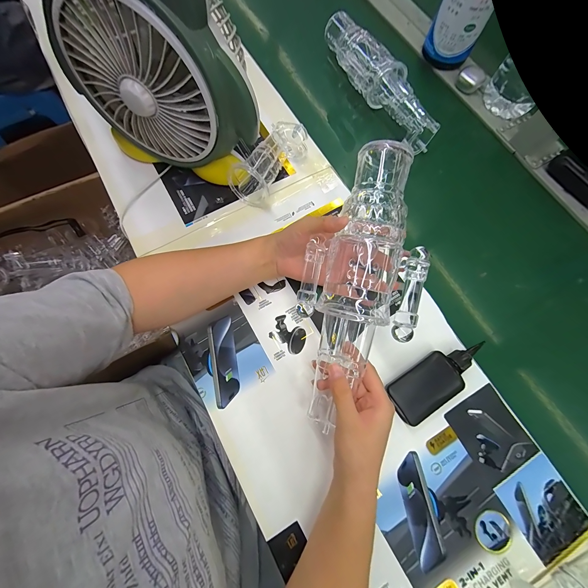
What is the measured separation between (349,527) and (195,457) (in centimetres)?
18.9

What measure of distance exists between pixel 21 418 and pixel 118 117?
37.6 cm

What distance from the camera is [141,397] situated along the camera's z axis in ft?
1.075

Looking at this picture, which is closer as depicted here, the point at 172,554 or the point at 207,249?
the point at 172,554

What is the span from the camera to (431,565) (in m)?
0.301

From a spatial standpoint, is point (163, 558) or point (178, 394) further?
point (178, 394)

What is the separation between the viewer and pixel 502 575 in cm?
30.0

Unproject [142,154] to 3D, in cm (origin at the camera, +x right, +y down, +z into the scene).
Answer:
(-24.1, -22.2, 42.6)

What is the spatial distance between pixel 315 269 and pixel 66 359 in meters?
0.247

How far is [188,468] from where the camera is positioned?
285 millimetres

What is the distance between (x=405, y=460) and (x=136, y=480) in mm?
292

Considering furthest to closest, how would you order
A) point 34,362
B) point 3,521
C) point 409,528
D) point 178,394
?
point 178,394 → point 409,528 → point 34,362 → point 3,521

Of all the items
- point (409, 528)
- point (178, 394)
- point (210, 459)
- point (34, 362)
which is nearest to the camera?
point (34, 362)

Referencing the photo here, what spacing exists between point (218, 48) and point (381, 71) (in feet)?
0.936

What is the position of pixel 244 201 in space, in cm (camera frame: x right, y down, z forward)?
(-7.7, -14.3, 41.7)

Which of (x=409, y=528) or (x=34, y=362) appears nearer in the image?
(x=34, y=362)

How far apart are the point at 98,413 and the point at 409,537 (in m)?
0.362

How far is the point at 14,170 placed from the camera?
3.036 feet

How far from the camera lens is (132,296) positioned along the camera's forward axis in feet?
1.006

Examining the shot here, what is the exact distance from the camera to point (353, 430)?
0.251 metres

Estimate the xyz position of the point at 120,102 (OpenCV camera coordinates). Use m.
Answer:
(-0.221, -0.244, 0.342)

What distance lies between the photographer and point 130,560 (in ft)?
0.658

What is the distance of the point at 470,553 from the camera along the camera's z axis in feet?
1.005
